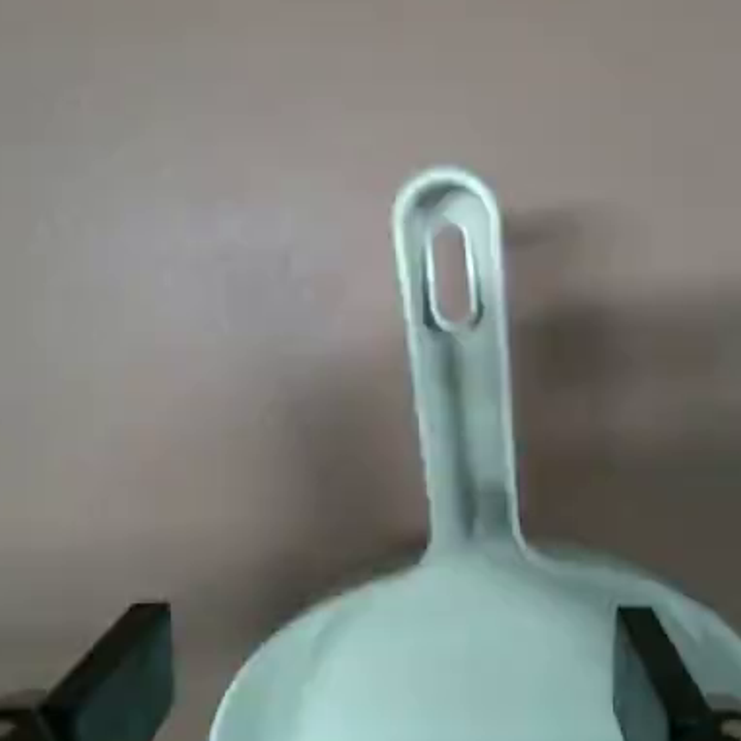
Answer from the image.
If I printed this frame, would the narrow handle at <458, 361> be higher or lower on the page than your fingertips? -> The narrow handle at <458, 361> is higher in the frame.
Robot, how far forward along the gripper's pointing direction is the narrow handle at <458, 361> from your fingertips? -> 15.2 cm along the approach axis.
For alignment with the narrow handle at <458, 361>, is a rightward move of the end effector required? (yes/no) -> yes
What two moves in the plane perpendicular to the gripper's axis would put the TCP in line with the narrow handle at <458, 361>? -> Go 1.4 cm to the right and 3.6 cm up.
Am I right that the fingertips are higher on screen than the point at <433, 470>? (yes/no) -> No.
